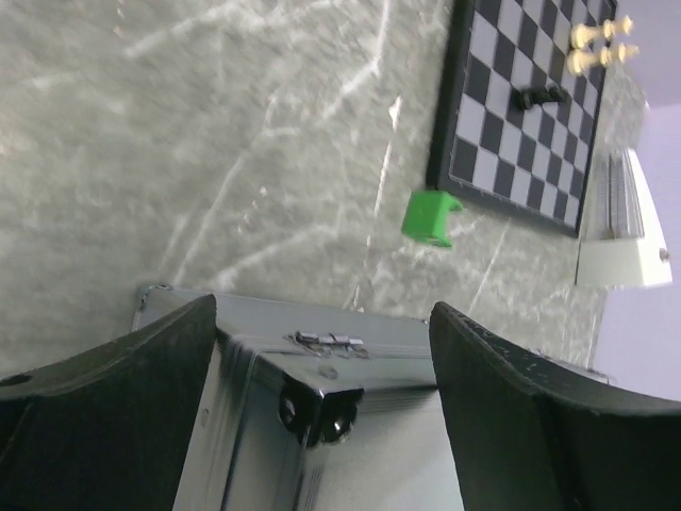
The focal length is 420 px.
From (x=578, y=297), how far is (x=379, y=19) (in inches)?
20.69

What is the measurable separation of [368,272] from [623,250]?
0.429 m

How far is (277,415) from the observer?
0.381ft

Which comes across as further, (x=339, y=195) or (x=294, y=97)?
(x=339, y=195)

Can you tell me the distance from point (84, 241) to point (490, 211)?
373 mm

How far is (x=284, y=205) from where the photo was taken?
10.91 inches

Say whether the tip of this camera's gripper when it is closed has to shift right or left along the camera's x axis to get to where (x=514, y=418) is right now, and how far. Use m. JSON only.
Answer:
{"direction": "right", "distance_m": 0.038}

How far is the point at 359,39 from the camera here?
0.300 m

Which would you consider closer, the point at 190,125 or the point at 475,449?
the point at 475,449

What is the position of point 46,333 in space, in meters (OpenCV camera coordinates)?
(-0.141, 0.036, 0.199)

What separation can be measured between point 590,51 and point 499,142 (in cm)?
19.4

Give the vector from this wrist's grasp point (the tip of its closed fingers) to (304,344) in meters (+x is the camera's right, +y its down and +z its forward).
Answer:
(-0.007, 0.014, 0.005)

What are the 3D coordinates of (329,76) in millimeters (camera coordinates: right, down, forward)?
(-7, -126, 287)

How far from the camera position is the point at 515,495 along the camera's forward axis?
78 mm

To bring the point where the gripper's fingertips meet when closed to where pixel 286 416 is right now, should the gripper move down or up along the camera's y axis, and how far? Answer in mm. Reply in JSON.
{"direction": "down", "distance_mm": 26}

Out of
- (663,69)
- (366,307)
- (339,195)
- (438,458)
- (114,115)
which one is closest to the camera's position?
(438,458)

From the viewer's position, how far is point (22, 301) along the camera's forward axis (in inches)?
7.54

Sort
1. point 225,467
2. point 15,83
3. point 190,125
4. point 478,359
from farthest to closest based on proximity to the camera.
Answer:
point 190,125
point 15,83
point 225,467
point 478,359

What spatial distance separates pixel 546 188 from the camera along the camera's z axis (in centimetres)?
47.4

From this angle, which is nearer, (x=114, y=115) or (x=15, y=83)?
(x=15, y=83)

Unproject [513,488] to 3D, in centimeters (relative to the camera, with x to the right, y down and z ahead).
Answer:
(3.3, 4.4, 7.8)

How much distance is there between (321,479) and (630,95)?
2.662 feet

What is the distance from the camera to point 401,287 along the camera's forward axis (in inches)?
14.30

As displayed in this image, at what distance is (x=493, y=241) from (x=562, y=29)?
245 millimetres

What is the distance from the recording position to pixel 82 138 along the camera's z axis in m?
0.199

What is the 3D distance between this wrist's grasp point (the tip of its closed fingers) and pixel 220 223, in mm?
126

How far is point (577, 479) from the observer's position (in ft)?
0.198
